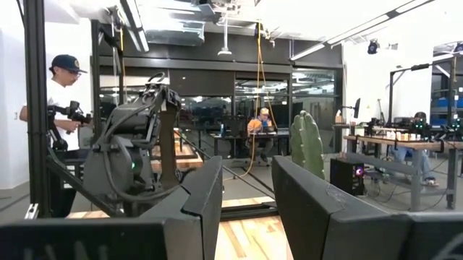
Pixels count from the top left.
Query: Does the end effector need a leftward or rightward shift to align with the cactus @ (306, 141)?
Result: Right
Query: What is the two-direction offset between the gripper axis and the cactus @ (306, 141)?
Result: 14.2cm to the right and 13.5cm down
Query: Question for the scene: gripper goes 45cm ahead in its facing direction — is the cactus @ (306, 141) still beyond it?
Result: No
